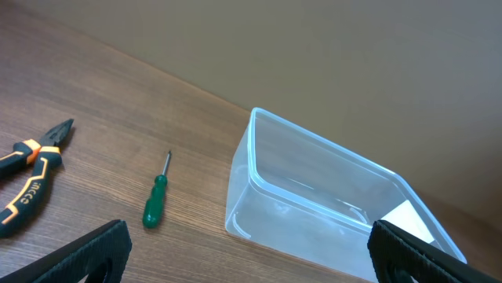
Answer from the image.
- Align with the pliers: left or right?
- Confirmed: left.
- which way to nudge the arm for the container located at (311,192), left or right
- I'd say right.
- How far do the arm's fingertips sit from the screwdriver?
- roughly 20.7 cm
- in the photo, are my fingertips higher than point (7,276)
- Yes.
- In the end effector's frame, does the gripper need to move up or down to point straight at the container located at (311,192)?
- The gripper should go down.
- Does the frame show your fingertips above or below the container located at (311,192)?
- The fingertips appear below the container located at (311,192) in the frame.
